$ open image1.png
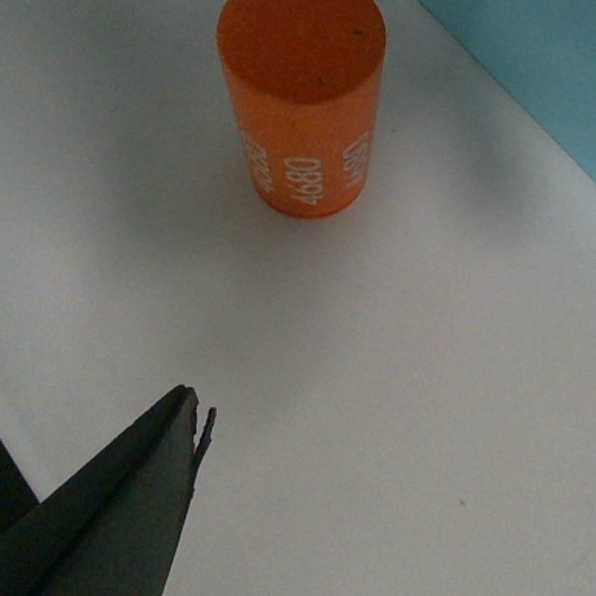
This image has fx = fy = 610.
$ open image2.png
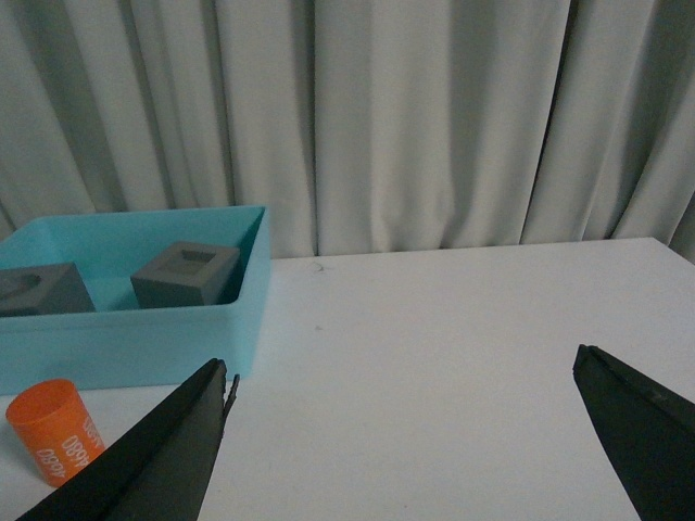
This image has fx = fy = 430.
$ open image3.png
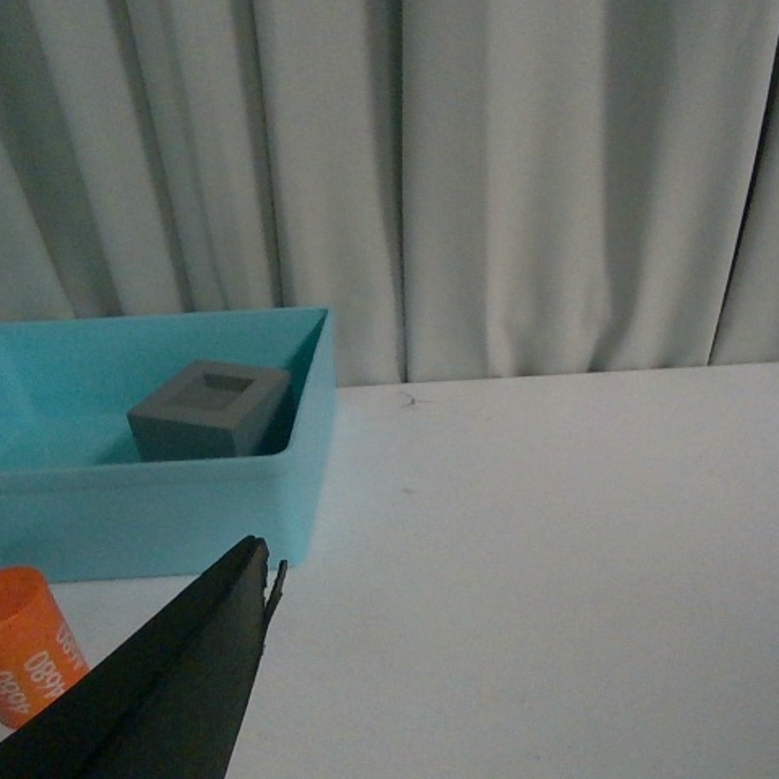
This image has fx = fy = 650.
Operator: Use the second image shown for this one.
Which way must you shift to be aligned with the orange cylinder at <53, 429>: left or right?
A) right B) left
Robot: B)
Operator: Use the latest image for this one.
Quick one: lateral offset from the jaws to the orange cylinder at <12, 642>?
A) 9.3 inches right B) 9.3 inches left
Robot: B)
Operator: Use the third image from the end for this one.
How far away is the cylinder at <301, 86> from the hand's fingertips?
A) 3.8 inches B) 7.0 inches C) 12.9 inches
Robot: A)
